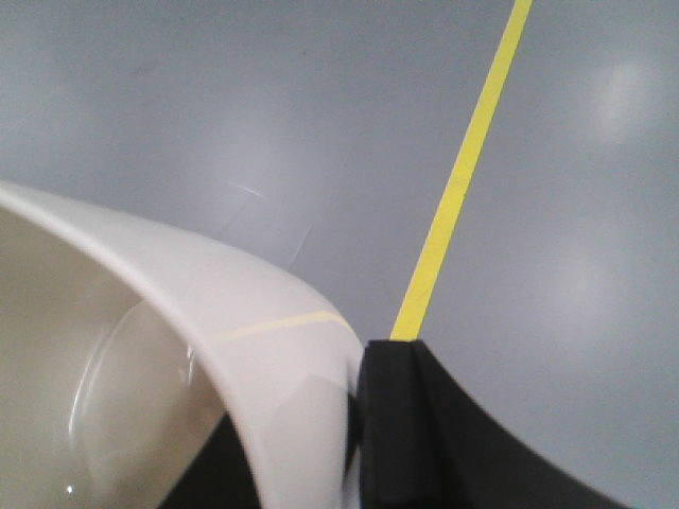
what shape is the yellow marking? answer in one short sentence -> it's a long, thin, straight strip.
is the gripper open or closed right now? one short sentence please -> it looks closed around the rim of the white object.
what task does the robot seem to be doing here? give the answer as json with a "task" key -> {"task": "grasping or moving a white container by its rim"}
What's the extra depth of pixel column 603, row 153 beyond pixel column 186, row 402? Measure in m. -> The depth of pixel column 603, row 153 exceeds that of pixel column 186, row 402 by 1.245 meters.
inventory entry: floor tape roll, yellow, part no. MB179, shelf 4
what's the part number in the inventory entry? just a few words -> part no. MB179
